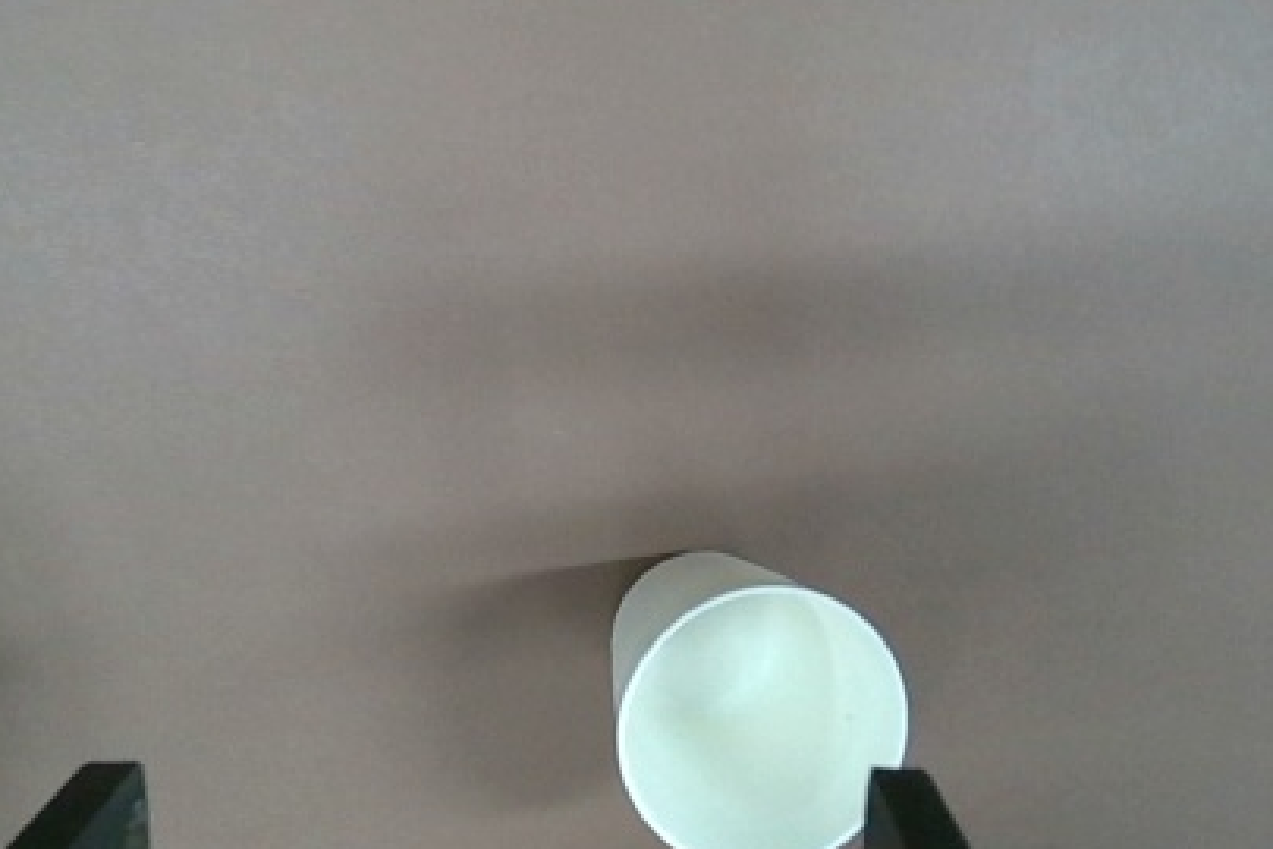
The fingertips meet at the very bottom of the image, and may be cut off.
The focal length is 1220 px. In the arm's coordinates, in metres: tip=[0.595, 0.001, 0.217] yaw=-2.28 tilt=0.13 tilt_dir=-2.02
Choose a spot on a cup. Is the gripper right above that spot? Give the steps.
Cup: pixel (755, 687)
Going straight down, the gripper lands at: (464, 534)
Gap right in the image ≈ 0.092 m
Gap up in the image ≈ -0.053 m
Image right, in the arm's axes = (cos(yaw), sin(yaw)) = (cos(-2.28), sin(-2.28)) = (-0.651, -0.759)
Image up, in the arm's axes = (-sin(yaw), cos(yaw)) = (0.759, -0.651)
Move = gap right × image right + gap up × image up = 0.092 × (-0.651, -0.759) + (-0.053) × (0.759, -0.651) = (-0.100, -0.035) m
Goal = tip + move = (0.595, 0.001) + (-0.100, -0.035) = (0.495, -0.034) m
Distance to move = √((-0.100)² + (-0.035)²) = 0.106 m
Lined up (within 0.02 m)? 0.106 ≥ 0.02, so no
